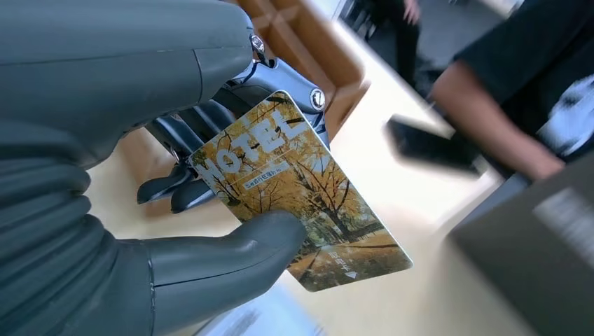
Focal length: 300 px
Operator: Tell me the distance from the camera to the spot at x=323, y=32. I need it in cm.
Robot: 24.2 cm
